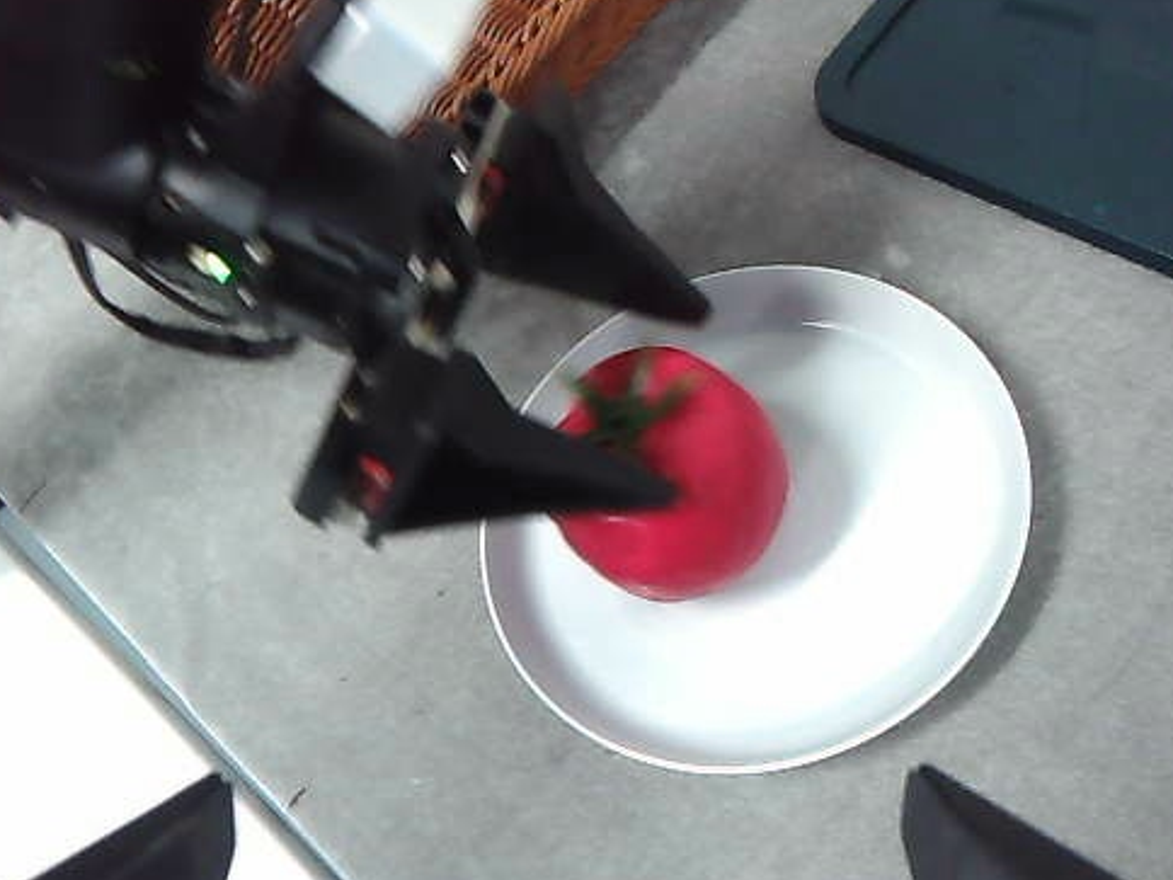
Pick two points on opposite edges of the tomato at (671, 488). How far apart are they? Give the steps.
True span ≈ 7.8 cm
Edges: (663, 600), (683, 351)
Apparent span = √((683 − 663)² + (600 − 351)²) = 250 px
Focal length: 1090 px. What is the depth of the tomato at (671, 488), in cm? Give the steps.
Depth = focal length × true span / apparent span = 1090 × 7.8 / 250 = 34.0 cm
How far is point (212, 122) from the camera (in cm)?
26.5
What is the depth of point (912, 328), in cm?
37.5
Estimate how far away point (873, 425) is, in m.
0.375
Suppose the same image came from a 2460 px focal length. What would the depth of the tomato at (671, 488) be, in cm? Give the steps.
Depth = focal length × true span / apparent span = 2460 × 7.8 / 250 = 76.8 cm
